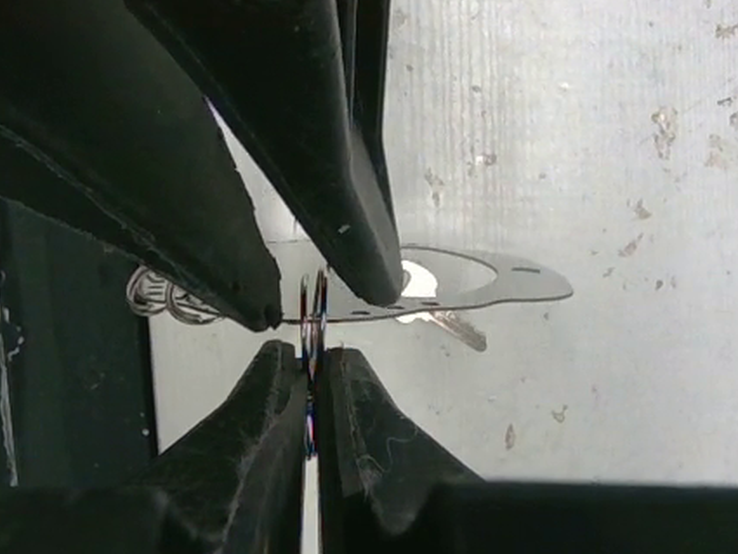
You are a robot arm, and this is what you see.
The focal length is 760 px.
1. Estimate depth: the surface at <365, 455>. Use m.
0.09 m
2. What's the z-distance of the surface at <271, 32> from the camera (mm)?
76 mm
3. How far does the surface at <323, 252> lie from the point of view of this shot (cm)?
12 cm
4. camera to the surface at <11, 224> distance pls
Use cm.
32 cm
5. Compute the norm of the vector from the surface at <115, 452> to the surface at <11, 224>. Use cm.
11 cm
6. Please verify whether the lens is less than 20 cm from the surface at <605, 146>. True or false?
false
